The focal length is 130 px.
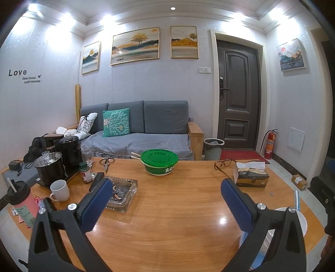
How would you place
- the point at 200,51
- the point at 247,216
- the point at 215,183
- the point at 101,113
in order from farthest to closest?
1. the point at 101,113
2. the point at 200,51
3. the point at 215,183
4. the point at 247,216

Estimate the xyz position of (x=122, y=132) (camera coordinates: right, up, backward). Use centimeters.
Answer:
(-61.0, 13.3, -168.4)

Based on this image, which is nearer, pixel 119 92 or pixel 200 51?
pixel 200 51

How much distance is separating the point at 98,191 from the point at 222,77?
7.255ft

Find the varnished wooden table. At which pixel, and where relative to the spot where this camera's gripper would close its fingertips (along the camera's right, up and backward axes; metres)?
[178,209], offset (0.037, -0.188, -0.249)

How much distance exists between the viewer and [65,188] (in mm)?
346

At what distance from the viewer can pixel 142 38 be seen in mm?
1479

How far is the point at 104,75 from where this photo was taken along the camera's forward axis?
1.720 meters

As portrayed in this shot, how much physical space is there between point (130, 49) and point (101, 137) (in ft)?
4.604

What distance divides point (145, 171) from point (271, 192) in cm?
60.3

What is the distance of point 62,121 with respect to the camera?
1.537 meters

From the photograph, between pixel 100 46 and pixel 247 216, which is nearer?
pixel 247 216

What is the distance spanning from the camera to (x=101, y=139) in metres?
1.500

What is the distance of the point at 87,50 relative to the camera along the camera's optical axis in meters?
1.559

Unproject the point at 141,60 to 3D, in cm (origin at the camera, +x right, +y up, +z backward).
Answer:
(-37.6, 121.7, -161.0)

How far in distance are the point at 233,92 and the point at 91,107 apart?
93.40 inches

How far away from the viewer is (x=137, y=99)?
179.8 cm

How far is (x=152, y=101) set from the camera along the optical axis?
1.699 metres
